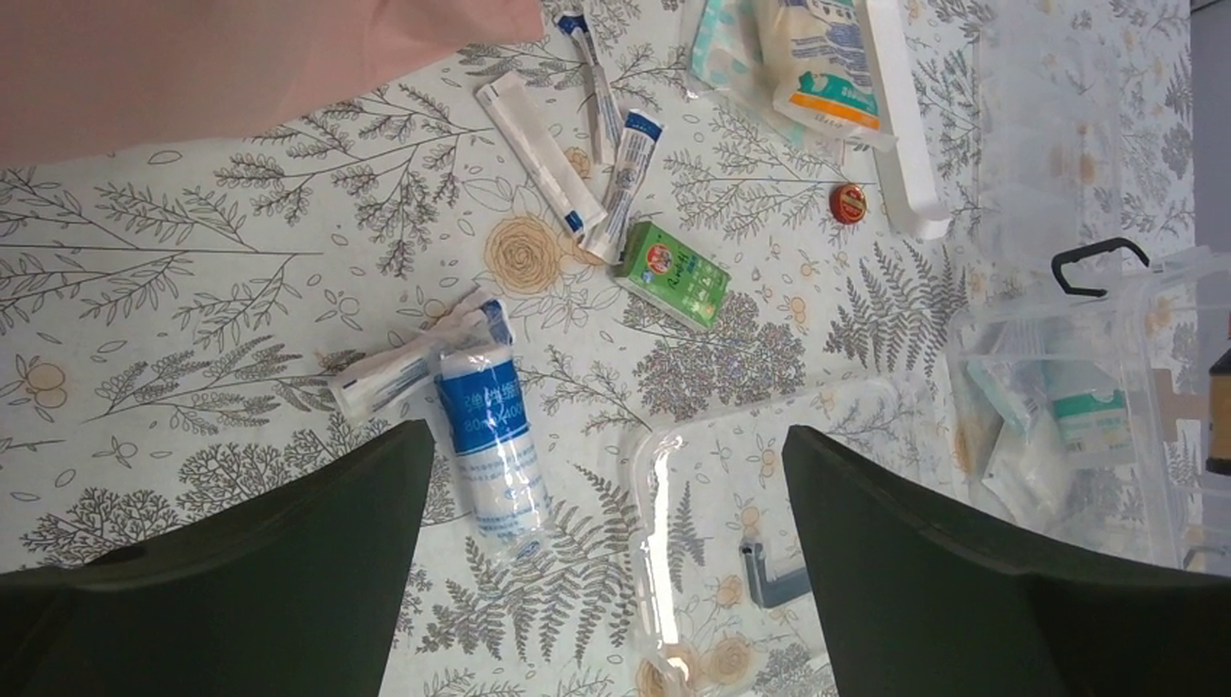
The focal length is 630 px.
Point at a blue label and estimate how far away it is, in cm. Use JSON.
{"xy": [491, 436], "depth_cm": 26.5}
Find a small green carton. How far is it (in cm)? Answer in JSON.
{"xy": [671, 273], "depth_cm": 32.5}
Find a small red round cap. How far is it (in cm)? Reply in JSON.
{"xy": [848, 204], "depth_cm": 40.3}
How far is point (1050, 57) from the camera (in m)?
0.532
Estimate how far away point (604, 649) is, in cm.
32.2
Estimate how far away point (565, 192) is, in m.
0.310
